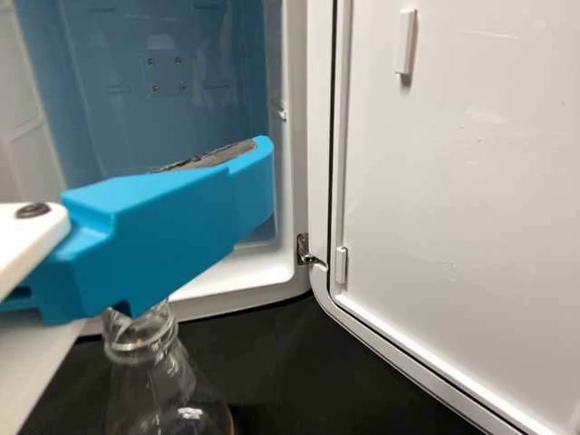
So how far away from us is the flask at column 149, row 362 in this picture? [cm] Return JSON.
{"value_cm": 22.2}
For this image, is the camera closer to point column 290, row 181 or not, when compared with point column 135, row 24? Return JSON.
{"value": true}
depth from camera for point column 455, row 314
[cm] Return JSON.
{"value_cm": 26.0}
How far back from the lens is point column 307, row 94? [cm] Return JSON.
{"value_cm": 31.1}
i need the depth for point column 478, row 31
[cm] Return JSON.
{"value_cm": 20.1}
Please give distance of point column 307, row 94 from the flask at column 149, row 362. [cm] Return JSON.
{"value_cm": 22.0}
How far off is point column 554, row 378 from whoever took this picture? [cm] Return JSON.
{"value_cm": 21.7}
